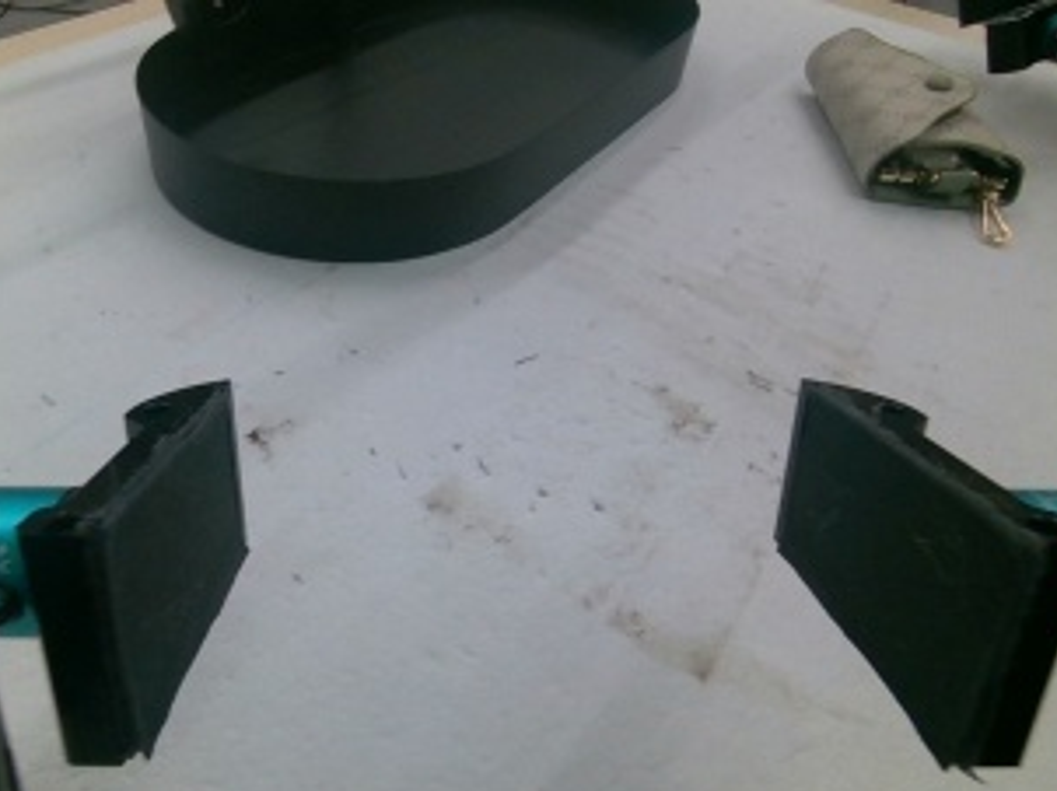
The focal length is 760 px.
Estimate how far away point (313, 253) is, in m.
0.248
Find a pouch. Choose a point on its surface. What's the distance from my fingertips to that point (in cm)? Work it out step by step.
Where the fingertips would meet: pixel (509, 470), depth ≈ 11.4 cm
Pouch: pixel (932, 162), depth ≈ 29.9 cm
Ahead = object depth − fingertip depth = 29.9 − 11.4 = 18.5 cm
Right of the fingertips ≈ 18.4 cm
Down from the fingertips ≈ -11.0 cm
Distance = √(ahead² + right² + down²) = √(18.5² + 18.4² + (-11.0)²) = 28.3 cm
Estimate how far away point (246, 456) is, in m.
0.192
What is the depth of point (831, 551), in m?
0.095
